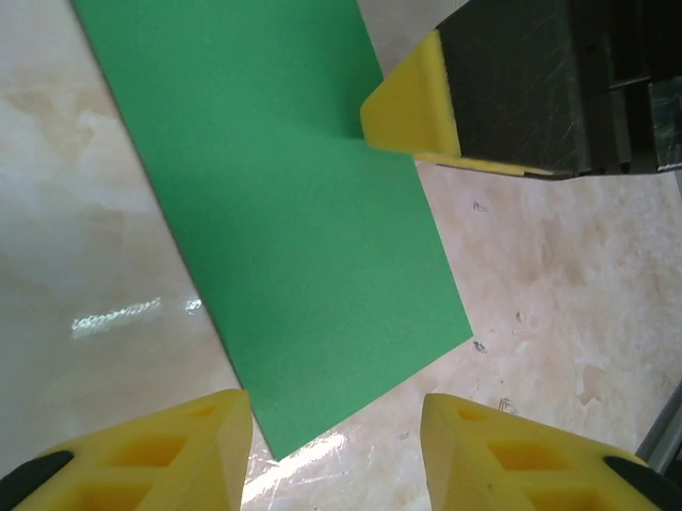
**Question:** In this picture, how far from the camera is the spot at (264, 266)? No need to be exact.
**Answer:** Around 15 cm

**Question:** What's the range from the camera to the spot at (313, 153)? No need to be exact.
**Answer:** Around 17 cm

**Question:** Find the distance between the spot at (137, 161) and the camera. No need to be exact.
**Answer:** Around 13 cm

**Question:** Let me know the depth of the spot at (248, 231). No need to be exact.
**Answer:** Around 15 cm

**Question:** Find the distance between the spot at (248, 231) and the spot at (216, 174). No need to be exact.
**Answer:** Around 2 cm

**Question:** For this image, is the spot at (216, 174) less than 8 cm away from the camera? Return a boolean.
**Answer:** False

